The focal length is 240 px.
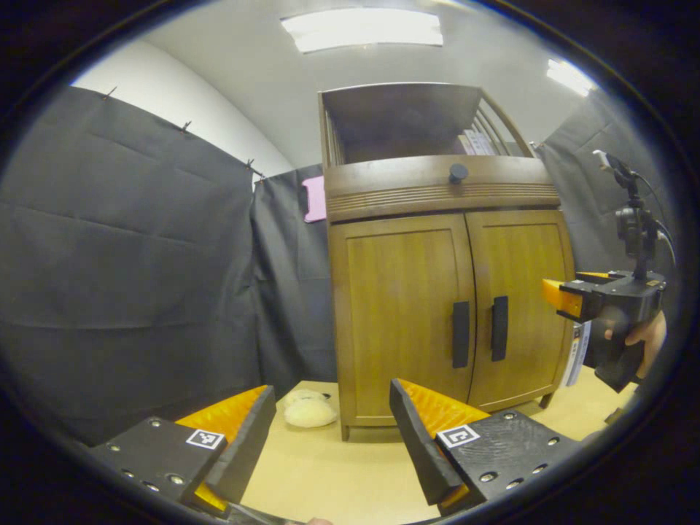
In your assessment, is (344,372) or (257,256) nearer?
(344,372)

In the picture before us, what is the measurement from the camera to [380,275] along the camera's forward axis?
0.412m

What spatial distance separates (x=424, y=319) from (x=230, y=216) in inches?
46.80

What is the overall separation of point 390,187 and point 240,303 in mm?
986

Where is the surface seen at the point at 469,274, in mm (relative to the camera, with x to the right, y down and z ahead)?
(220, 23, 386)

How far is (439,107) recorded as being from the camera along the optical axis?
64.3cm

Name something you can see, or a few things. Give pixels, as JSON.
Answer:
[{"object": "pale wooden table", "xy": [325, 474]}]

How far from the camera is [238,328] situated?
39.60 inches

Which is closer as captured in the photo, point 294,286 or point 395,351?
point 395,351

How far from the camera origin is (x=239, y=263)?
3.788 ft

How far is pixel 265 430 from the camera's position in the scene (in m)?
0.099

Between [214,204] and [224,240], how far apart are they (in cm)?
23.2

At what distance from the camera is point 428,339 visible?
0.385 metres

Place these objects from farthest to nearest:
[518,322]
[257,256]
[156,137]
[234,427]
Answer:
[257,256] → [156,137] → [518,322] → [234,427]

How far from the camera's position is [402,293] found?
403 millimetres

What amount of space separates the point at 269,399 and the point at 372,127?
3.136 feet

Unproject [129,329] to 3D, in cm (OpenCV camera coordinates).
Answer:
(-75.2, 26.3, 49.9)

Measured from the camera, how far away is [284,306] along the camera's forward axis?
1150 millimetres
